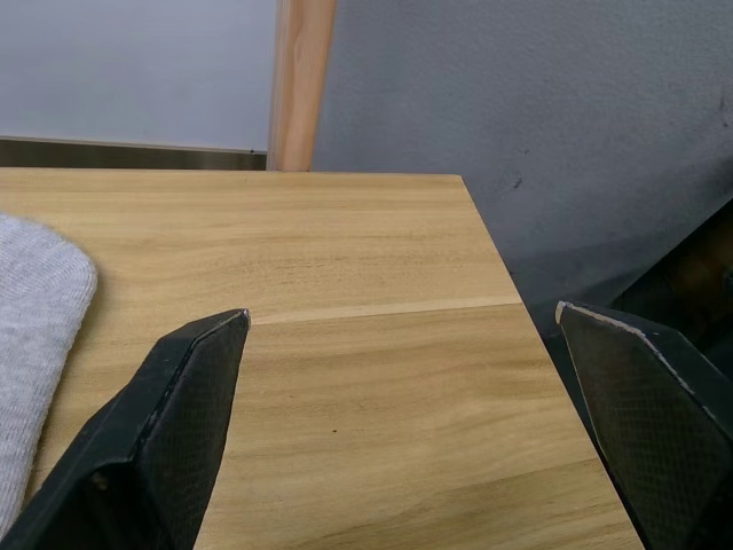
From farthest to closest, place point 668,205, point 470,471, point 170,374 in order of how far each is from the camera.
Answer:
point 668,205 > point 470,471 > point 170,374

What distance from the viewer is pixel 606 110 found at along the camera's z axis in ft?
1.981

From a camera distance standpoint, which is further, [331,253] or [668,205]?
[668,205]

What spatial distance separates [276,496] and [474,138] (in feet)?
1.978

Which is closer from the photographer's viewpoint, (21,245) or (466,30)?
(21,245)

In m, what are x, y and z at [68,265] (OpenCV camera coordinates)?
(-0.115, -0.003, 0.169)

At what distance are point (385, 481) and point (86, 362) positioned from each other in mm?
110

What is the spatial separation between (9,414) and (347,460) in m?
0.105

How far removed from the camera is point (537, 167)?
679mm

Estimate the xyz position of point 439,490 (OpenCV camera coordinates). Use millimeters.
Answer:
(24, 73, 149)

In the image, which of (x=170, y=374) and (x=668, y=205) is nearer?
(x=170, y=374)

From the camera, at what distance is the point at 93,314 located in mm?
164

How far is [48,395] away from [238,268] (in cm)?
8.0

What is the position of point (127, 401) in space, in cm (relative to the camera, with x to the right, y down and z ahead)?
(-3.6, 1.9, 6.6)

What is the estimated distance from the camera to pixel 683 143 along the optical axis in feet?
2.231

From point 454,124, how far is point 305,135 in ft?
1.429

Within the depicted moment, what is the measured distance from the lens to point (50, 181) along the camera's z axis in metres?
0.195

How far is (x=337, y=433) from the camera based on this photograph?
6.08 inches

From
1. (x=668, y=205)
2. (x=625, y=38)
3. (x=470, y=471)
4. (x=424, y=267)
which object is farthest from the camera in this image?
(x=668, y=205)

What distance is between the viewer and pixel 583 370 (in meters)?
0.097

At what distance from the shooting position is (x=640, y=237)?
0.881 metres

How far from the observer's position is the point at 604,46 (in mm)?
532

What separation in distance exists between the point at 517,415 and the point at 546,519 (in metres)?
0.037
